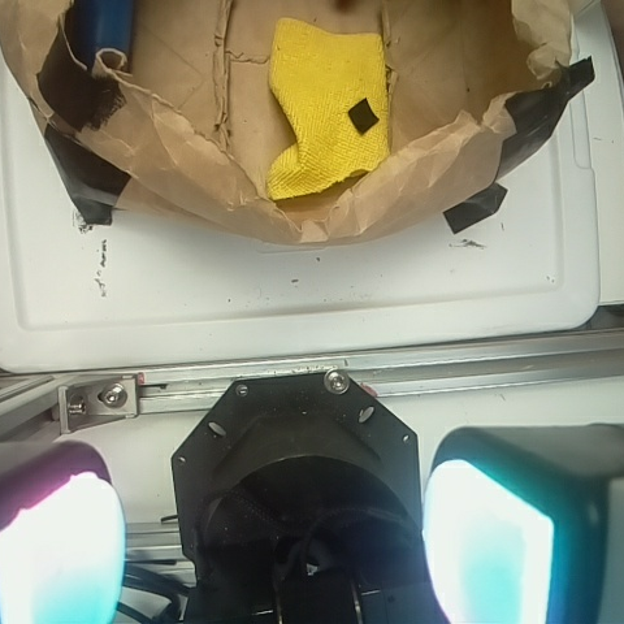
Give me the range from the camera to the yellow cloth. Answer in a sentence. The distance from the camera to the yellow cloth is 10.1 inches.
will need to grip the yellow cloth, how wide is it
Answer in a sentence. In reality, the yellow cloth is 2.5 inches wide.
